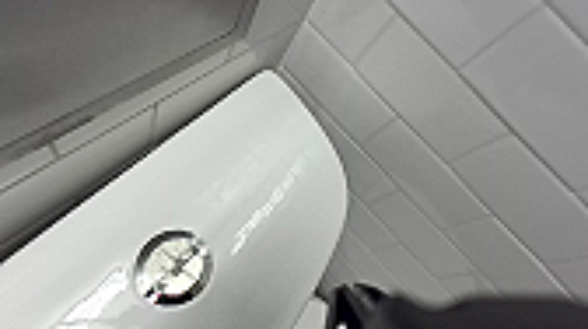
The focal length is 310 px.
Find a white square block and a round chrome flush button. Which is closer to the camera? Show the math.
White square block: pixel (544, 215), depth ~ 33.0 cm
Round chrome flush button: pixel (173, 260), depth ~ 27.4 cm
Compare the depths: 27.4 < 33.0
Closer to the camera: round chrome flush button
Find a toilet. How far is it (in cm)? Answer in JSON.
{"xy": [194, 246], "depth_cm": 28.6}
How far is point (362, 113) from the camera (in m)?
0.404
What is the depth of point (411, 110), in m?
0.360
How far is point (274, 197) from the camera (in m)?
0.336
